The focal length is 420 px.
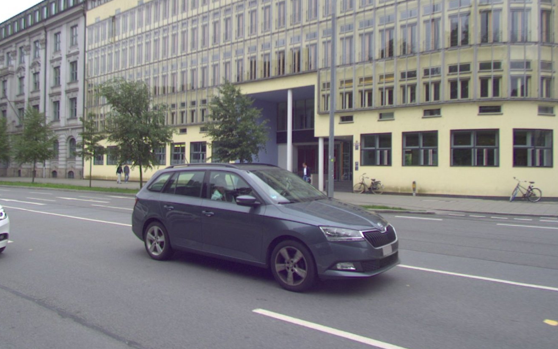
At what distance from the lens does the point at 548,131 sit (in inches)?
937

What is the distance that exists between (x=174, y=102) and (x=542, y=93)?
25828 millimetres

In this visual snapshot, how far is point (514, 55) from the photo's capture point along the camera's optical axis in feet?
75.5

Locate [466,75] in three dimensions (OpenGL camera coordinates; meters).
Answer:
(9.73, 5.07, -23.47)

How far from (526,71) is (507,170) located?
4.94 m

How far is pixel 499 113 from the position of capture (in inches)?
909

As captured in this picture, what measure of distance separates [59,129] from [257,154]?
36272 millimetres

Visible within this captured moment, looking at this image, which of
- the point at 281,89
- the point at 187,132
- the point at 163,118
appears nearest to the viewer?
the point at 163,118

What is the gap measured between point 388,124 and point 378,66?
3.44 meters

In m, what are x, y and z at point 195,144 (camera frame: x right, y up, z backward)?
(-7.20, 2.52, -35.56)

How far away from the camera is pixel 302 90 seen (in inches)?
1197

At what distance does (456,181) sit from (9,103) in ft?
186

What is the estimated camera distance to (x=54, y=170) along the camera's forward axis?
48.6m

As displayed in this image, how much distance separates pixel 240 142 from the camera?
788 inches

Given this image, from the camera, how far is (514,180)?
23072 millimetres

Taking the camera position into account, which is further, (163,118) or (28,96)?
(28,96)

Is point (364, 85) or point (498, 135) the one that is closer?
point (498, 135)

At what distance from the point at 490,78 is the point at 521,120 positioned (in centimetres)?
256

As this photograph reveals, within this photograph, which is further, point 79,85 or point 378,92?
point 79,85

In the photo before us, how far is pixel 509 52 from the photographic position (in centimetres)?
2277

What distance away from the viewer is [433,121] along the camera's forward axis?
955 inches

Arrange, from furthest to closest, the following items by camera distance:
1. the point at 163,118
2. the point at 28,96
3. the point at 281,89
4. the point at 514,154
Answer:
the point at 28,96
the point at 281,89
the point at 163,118
the point at 514,154

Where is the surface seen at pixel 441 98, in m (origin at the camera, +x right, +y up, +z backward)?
(10.49, 4.87, -28.99)
